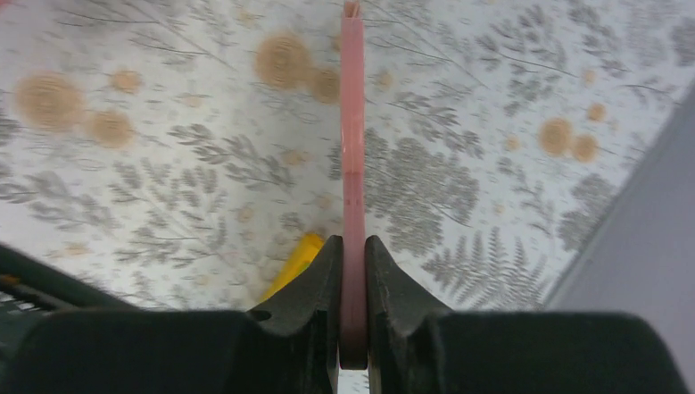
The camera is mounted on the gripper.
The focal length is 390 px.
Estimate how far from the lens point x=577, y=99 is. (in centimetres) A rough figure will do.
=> Approximately 39 centimetres
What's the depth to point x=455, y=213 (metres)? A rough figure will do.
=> Approximately 0.38 metres
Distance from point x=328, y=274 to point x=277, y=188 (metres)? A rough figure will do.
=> Approximately 0.24 metres
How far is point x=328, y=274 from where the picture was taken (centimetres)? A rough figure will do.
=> Approximately 10 centimetres
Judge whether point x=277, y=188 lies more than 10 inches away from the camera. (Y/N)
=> Y
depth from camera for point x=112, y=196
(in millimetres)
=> Approximately 303 millimetres
